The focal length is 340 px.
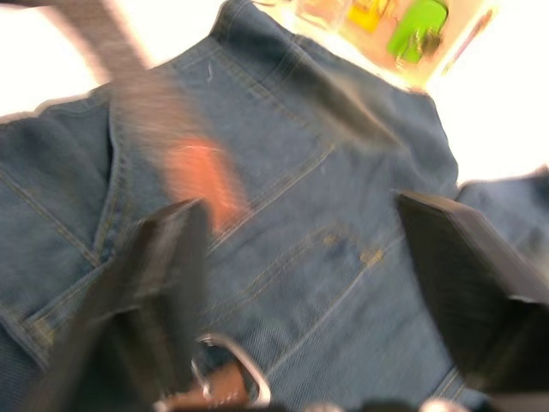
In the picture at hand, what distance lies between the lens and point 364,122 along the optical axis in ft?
1.060

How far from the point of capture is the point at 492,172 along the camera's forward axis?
1.170 feet

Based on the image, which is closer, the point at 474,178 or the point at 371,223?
the point at 371,223

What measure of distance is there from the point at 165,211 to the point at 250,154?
0.177m

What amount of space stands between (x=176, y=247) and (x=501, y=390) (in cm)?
7.0

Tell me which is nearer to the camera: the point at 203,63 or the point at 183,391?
the point at 183,391

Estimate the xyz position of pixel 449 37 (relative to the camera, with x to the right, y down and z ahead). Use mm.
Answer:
(209, -197, 393)

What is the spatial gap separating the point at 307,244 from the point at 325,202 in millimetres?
48

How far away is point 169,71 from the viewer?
0.299 m

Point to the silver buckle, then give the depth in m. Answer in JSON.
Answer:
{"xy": [261, 393], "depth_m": 0.144}

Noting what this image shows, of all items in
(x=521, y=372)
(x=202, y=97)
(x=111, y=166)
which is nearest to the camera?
(x=521, y=372)

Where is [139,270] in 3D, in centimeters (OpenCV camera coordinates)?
(-2.6, 1.3, 6.5)

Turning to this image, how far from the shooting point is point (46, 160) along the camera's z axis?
0.629 ft

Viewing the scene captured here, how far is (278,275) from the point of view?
18.9cm

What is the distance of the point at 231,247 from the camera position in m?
0.194

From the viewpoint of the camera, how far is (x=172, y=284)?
0.208ft

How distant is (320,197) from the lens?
0.249m

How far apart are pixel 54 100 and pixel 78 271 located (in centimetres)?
14.4
